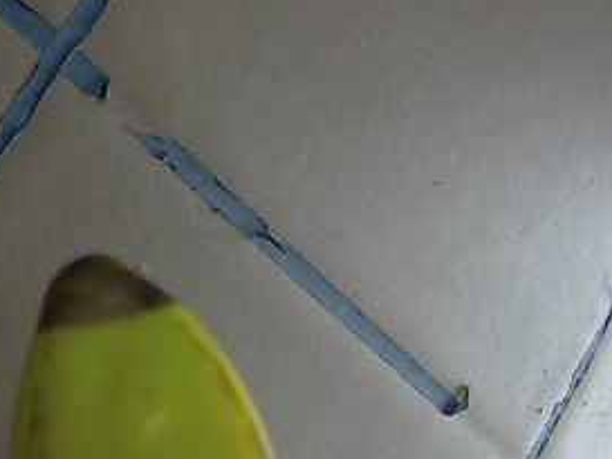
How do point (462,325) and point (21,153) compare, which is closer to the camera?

point (21,153)

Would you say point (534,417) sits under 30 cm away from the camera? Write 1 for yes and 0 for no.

0

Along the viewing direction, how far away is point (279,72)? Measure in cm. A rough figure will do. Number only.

41

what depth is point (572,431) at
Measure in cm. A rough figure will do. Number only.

64

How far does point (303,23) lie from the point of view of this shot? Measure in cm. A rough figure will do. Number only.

42

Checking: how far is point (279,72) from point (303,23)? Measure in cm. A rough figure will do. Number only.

2

